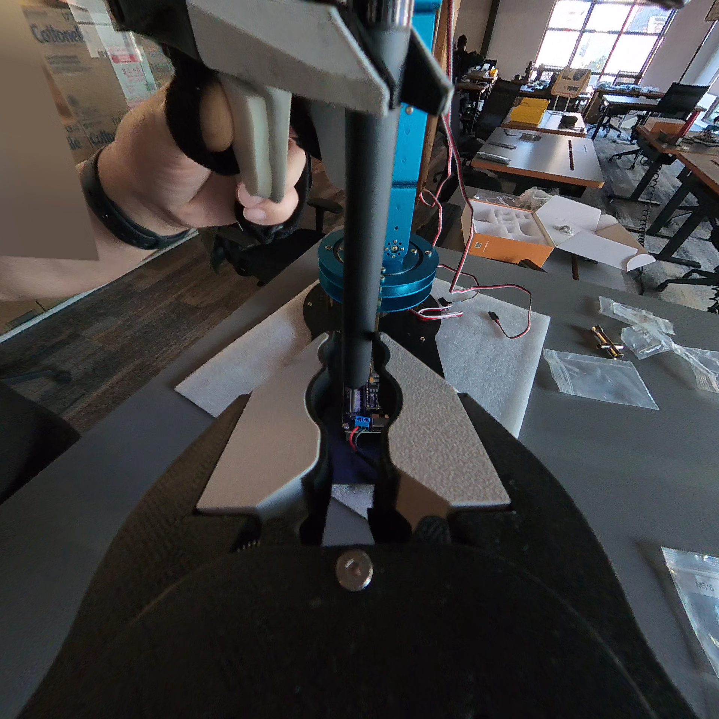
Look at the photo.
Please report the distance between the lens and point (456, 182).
2.326 metres
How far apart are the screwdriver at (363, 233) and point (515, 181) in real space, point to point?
2.362 metres
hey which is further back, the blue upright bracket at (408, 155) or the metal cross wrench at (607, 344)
The metal cross wrench
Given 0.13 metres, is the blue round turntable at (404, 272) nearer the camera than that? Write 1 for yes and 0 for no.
0
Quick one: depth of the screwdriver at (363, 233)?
0.108 metres
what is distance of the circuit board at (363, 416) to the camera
0.227 metres
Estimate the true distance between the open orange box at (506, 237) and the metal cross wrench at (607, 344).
0.973 metres
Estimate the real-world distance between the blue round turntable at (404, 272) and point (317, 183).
4.000 metres
